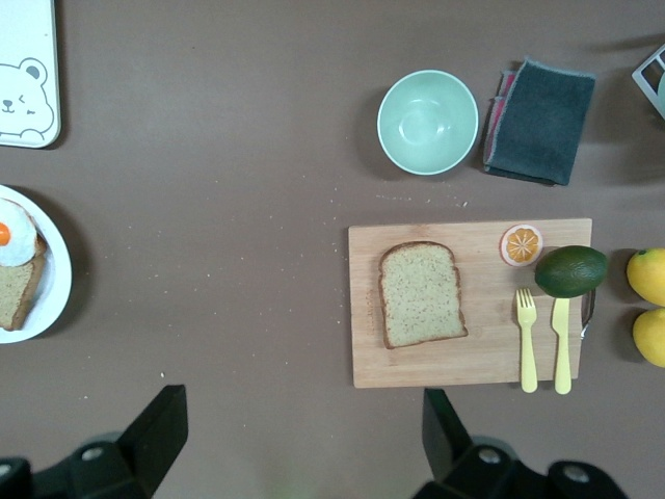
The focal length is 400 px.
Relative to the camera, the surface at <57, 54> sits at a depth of 20.2 inches.
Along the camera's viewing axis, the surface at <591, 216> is 21.6 inches out.
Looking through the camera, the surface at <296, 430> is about 24.4 inches away.
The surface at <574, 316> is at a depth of 22.2 inches.
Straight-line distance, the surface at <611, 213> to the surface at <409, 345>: 13.0 inches.
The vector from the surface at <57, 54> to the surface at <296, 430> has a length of 24.3 inches.
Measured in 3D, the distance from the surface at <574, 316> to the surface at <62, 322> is 29.1 inches.
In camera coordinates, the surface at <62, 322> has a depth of 23.1 inches.
